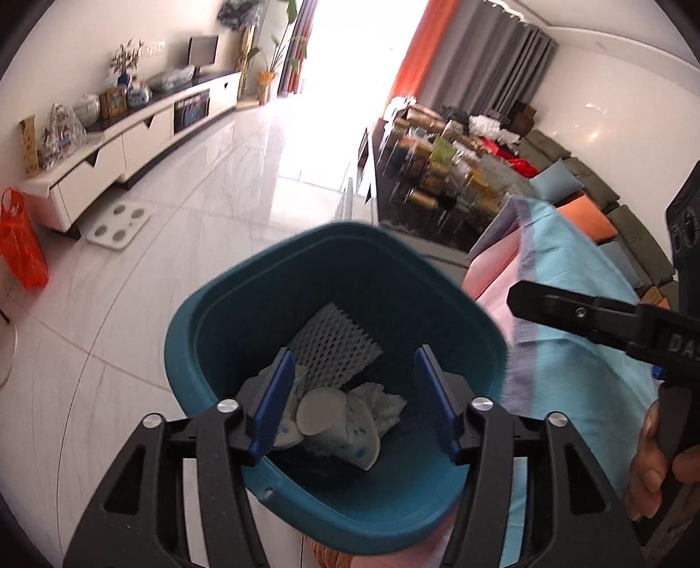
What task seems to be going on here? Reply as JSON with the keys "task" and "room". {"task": "putting trash in a bin", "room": "living room"}
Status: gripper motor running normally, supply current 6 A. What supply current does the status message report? 6 A
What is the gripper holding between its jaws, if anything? Nothing, the jaws are open.
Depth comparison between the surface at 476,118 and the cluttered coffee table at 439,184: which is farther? The surface at 476,118.
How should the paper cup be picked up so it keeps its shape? Grip it gently, without squeezing.
